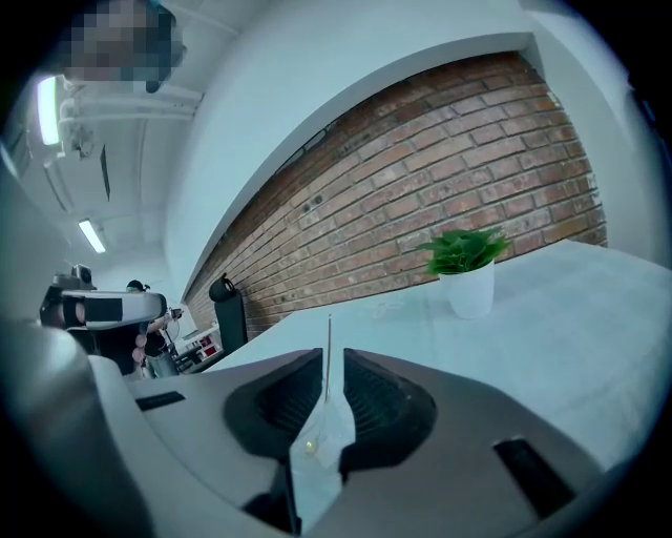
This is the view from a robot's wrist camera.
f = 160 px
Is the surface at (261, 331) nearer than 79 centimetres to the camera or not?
no
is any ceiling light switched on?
yes
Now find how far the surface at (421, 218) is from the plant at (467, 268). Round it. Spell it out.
twenty-nine centimetres
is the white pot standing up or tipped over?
The white pot is standing upright.
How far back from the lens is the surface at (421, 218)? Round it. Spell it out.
forty-five centimetres
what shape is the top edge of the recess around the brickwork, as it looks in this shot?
curved, like an arch
